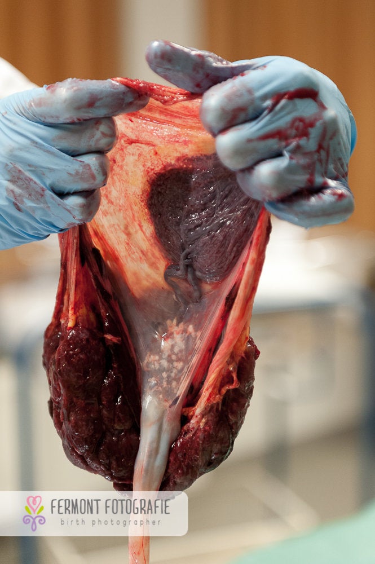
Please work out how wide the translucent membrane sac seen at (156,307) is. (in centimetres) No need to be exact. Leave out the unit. 12
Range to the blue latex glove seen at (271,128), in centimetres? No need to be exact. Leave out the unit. 41
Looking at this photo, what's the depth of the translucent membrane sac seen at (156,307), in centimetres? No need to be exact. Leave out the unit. 54
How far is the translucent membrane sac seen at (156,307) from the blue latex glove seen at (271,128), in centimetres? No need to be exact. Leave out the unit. 17
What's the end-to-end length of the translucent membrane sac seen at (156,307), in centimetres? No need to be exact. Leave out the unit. 25
